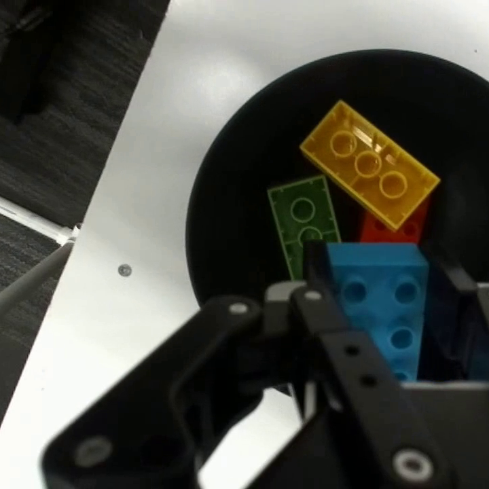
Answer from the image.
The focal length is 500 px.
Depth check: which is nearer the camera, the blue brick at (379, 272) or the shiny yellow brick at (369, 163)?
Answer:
blue brick
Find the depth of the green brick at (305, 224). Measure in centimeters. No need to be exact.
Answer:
27
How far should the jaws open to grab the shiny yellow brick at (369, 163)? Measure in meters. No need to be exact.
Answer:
0.03
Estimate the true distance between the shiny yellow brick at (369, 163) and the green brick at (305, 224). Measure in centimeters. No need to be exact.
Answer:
5
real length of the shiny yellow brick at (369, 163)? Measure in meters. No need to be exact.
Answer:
0.06
